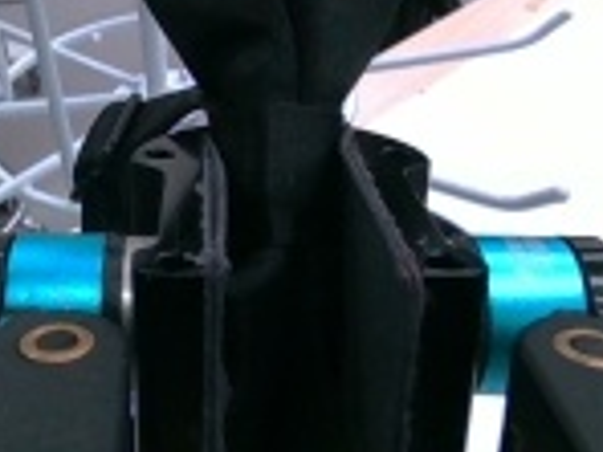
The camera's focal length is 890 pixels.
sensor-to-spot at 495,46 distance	69.0 cm
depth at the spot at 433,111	61.4 cm
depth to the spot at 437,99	62.7 cm
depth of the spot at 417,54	70.4 cm
